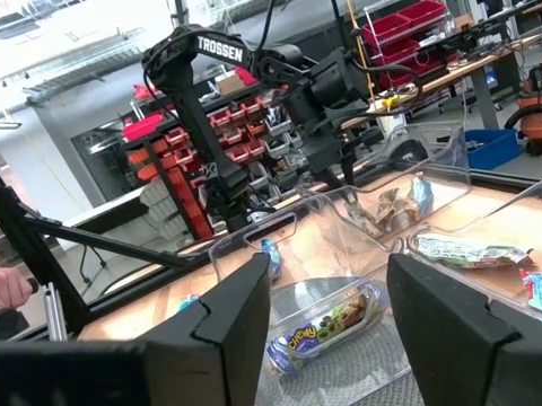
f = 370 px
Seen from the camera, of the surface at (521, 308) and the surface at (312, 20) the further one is the surface at (312, 20).
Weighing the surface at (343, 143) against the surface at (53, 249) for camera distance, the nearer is the surface at (343, 143).
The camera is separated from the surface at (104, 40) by 4.418 m.
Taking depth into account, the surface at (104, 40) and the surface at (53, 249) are 4.409 m apart.
